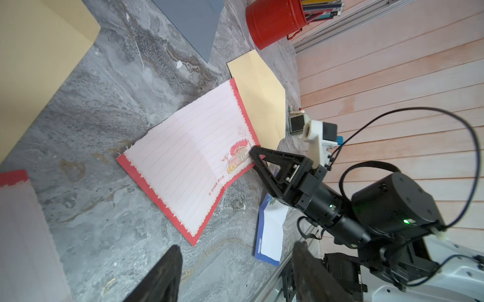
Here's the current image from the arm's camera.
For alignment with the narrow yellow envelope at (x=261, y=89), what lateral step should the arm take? Right by 0.055m.
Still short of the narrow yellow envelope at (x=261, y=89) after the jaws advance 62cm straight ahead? Nope.
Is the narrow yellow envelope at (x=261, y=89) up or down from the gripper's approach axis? Up.
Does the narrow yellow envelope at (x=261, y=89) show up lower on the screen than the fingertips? Nope.
